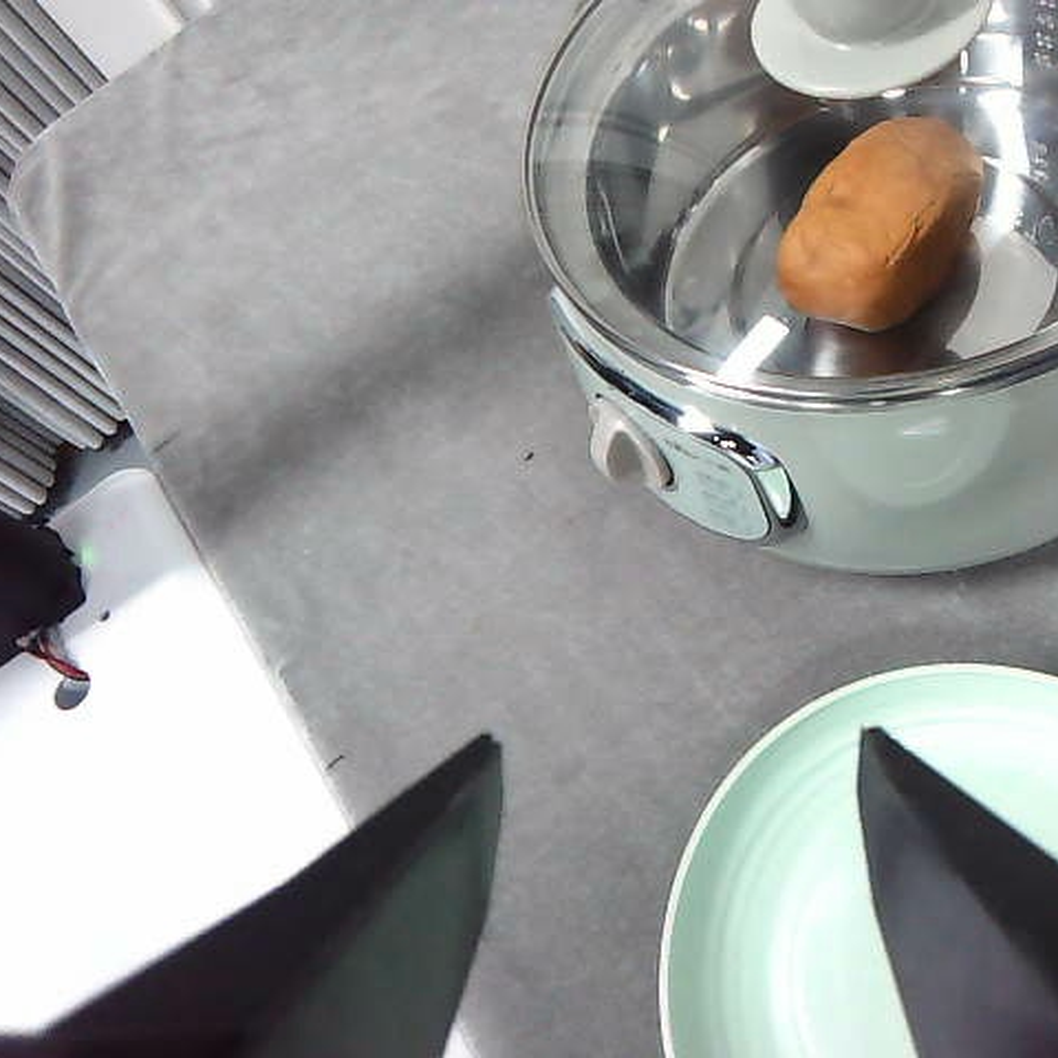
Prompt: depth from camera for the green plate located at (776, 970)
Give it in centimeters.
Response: That's 33.8 cm.

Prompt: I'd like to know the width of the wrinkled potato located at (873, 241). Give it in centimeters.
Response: My estimate is 6.1 cm.

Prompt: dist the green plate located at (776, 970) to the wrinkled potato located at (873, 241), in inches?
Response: I get 9.9 in.

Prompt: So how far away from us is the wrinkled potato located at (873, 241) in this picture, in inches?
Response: 13.6 in.

